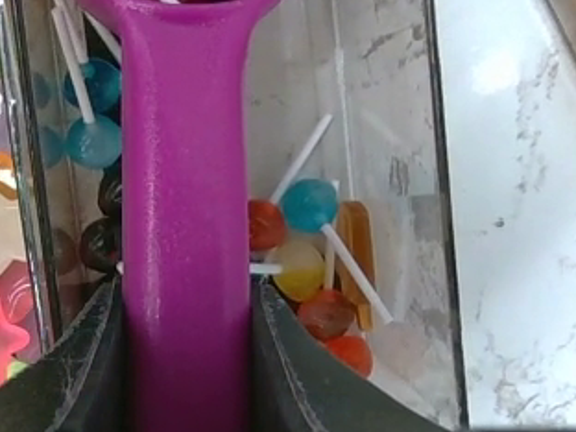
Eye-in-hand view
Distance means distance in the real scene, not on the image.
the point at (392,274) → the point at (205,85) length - 10.7cm
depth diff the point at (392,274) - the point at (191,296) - 9.3cm
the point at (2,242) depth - 17.9cm
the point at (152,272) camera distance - 11.5cm
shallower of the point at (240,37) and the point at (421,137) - the point at (240,37)
